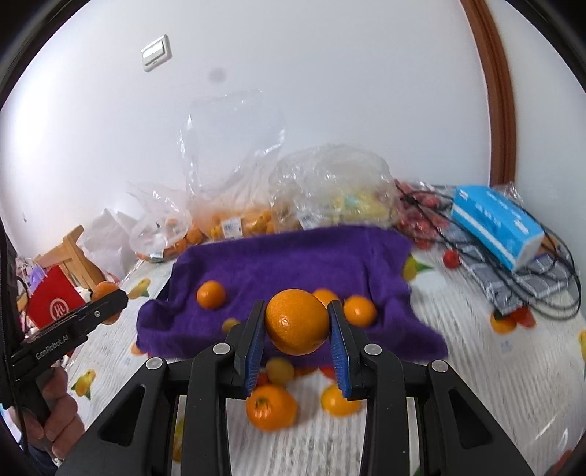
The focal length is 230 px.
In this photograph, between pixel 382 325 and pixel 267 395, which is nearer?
pixel 267 395

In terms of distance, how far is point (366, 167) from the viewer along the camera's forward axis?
24.7 cm

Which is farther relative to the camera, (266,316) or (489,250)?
(489,250)

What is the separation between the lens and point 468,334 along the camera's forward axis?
0.584ft

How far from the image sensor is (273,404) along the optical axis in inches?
5.79

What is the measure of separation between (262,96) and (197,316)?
35.7 cm

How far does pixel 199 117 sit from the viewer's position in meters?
0.290

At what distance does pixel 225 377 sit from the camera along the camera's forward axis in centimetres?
6.6

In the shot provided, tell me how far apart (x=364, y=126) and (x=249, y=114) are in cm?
24.9

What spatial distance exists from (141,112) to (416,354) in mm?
750

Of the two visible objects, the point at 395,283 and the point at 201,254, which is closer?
the point at 395,283

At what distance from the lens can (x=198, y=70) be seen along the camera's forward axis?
36.1cm

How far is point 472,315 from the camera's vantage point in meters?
0.193

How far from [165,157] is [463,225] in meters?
0.683

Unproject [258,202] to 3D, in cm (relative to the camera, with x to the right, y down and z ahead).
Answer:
(-7.5, -9.1, 42.7)

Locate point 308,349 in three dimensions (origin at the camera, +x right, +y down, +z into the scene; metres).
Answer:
(0.006, 0.047, 0.098)

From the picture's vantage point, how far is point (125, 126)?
436mm

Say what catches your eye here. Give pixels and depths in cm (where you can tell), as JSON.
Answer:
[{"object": "blue tissue pack", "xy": [494, 223]}, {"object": "orange", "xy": [359, 310], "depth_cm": 21.8}, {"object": "small yellowish fruit", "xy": [230, 324]}]
